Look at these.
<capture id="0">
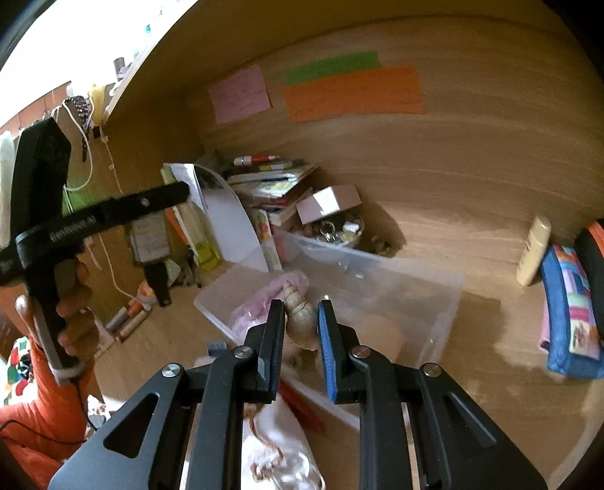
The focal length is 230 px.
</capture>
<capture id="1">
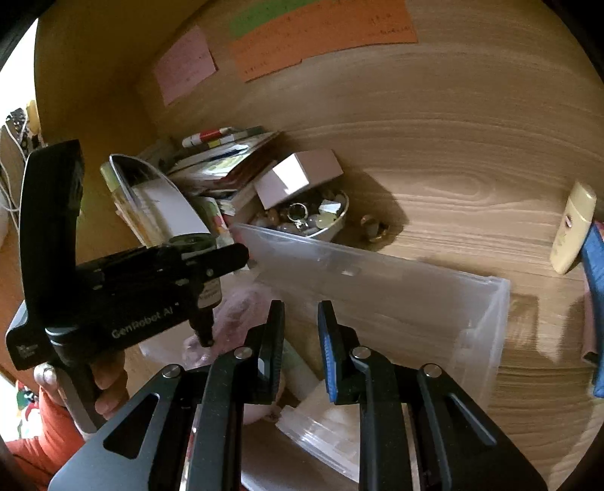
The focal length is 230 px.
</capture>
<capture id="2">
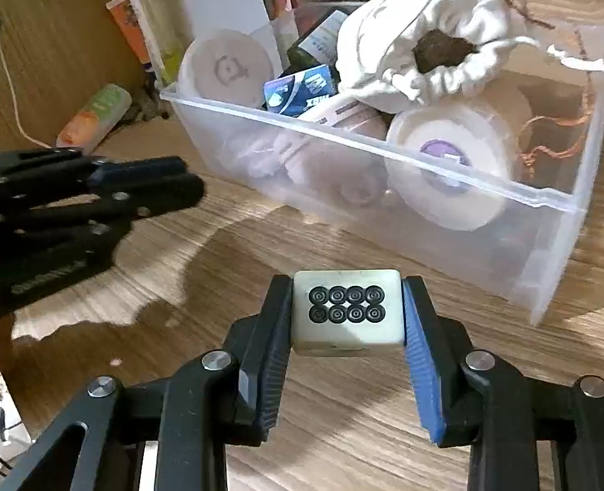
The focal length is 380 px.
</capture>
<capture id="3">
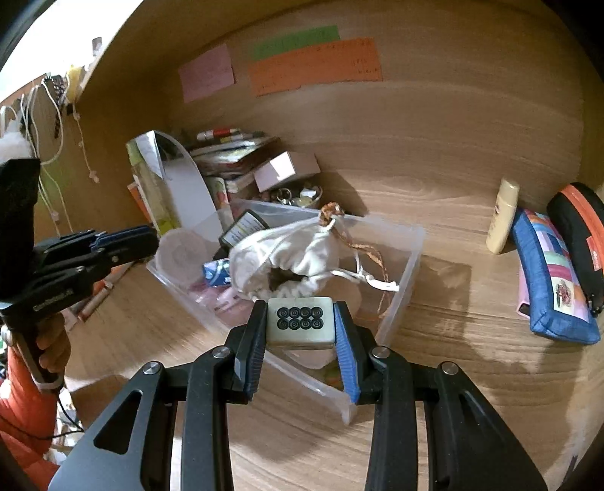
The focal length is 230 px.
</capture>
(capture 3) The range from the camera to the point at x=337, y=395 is 0.097 meters.
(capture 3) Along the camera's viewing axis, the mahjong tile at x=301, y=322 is 0.108 meters out.
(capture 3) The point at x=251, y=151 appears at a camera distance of 0.293 meters.
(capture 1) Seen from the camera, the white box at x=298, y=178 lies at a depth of 0.208 meters.
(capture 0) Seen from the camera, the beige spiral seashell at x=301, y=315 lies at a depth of 0.116 meters.
